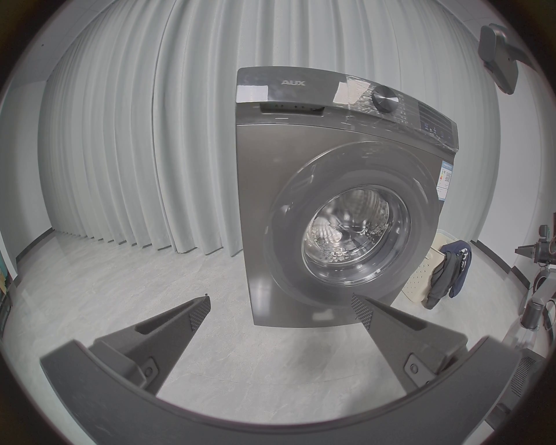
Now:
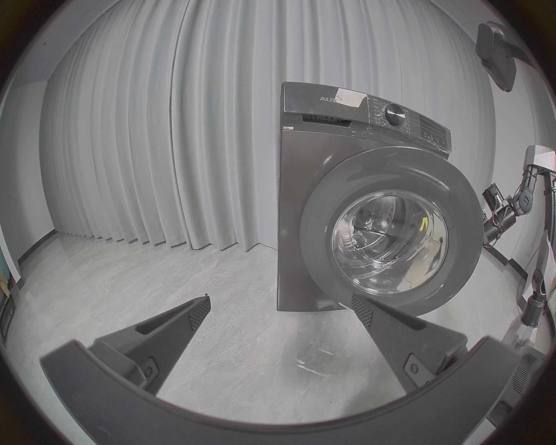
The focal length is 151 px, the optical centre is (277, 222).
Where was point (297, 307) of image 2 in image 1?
[275, 322]
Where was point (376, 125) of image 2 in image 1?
[360, 111]
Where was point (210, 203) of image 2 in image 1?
[193, 206]
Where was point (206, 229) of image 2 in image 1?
[191, 232]
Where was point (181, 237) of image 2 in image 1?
[166, 240]
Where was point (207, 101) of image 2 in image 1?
[189, 100]
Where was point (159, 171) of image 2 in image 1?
[144, 172]
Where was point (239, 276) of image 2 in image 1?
[221, 283]
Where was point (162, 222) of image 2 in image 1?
[148, 225]
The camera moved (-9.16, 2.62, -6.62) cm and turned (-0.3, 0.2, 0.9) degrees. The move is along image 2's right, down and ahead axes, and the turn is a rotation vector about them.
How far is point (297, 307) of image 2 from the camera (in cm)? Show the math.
Match in image 1: (275, 322)
Lens distortion: too large to triangulate
Depth by eye ~ 60.7 cm
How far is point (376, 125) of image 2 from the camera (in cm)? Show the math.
Match in image 1: (360, 111)
Lens distortion: too large to triangulate
Depth by eye ~ 29.2 cm
